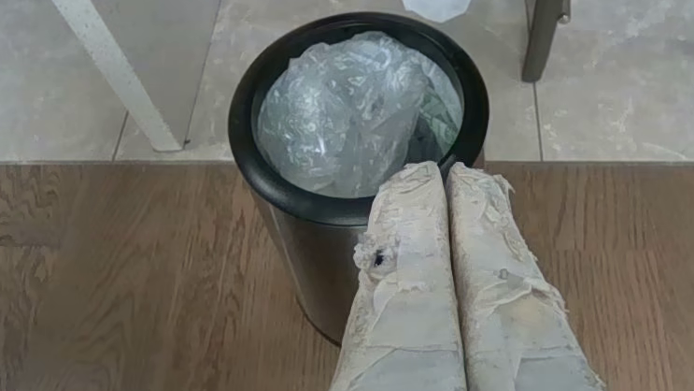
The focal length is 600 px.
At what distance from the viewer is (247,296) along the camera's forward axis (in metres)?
0.773

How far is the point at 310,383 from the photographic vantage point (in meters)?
0.707

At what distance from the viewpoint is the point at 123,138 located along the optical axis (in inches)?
36.55

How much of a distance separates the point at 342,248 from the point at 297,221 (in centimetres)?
5.0

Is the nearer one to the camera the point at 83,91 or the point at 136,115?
the point at 136,115

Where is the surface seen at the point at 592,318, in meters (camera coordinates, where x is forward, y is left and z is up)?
(0.705, -0.296, -0.149)

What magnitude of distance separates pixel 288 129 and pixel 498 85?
506 mm

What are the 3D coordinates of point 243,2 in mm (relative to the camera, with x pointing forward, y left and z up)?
(1051, 175, 325)

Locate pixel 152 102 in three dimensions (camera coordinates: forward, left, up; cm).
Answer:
(80.8, 25.2, 11.9)

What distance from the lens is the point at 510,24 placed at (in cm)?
96.5

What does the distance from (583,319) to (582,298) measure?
2.7 centimetres

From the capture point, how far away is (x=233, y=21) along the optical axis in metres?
1.029

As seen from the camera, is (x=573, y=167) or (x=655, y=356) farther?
(x=573, y=167)

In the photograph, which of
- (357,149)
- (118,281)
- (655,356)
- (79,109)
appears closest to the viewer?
(357,149)

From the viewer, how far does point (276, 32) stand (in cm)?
100.8

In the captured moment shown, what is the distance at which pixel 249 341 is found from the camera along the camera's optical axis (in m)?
0.742

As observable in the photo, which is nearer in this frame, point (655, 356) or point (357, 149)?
point (357, 149)

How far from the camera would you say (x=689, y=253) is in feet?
2.406

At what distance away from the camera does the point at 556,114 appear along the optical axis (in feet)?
2.840

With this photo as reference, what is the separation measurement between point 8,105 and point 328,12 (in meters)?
0.526

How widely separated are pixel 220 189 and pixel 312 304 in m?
0.291

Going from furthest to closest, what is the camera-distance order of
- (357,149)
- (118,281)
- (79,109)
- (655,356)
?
(79,109), (118,281), (655,356), (357,149)

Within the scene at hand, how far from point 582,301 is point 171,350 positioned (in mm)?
507
